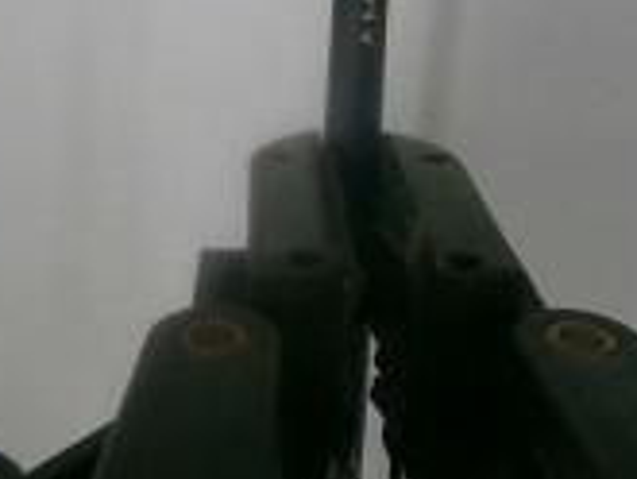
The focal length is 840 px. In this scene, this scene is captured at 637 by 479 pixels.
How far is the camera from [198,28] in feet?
0.61

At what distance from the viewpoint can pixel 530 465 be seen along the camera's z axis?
0.07m

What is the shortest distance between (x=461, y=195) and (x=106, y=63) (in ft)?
0.39

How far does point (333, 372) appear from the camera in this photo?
0.08 meters

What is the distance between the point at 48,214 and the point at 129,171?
21 mm

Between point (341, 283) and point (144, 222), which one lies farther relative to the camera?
point (144, 222)

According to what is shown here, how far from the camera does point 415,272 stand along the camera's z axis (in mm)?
81

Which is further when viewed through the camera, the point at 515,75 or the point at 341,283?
the point at 515,75

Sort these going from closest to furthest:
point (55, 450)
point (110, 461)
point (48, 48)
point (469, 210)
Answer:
1. point (110, 461)
2. point (469, 210)
3. point (48, 48)
4. point (55, 450)

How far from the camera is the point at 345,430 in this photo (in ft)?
0.27

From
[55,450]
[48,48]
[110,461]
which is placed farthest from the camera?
[55,450]

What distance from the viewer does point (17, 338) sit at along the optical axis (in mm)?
198

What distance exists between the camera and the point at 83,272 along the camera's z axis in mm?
196

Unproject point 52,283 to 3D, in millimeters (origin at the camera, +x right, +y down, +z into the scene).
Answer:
(-63, 10, 196)

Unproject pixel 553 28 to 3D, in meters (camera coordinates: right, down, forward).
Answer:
(0.054, -0.049, 0.195)

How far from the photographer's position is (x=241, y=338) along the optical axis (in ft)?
0.24

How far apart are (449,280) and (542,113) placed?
0.13m

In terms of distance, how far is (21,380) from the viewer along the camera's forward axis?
20.0 cm

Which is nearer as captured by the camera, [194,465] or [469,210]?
[194,465]

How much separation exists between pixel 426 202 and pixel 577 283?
0.428ft

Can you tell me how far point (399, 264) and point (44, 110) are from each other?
128 millimetres

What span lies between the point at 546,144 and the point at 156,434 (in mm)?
158

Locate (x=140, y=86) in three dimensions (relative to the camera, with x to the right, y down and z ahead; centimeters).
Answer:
(-4.1, -3.5, 18.8)
